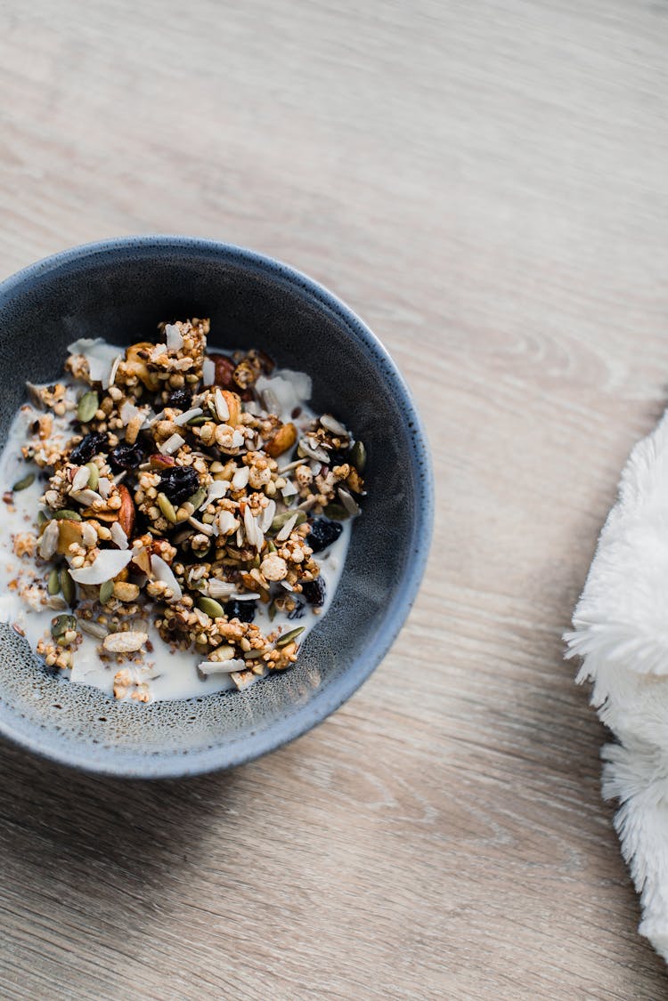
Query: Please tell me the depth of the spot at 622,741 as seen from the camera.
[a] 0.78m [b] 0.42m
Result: b
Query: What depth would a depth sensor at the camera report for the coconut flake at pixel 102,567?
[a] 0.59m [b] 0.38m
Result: b
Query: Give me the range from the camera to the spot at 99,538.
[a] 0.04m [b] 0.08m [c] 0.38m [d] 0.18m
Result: c
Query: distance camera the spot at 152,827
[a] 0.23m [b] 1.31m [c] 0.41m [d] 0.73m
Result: c
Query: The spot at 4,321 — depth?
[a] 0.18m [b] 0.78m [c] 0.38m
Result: c
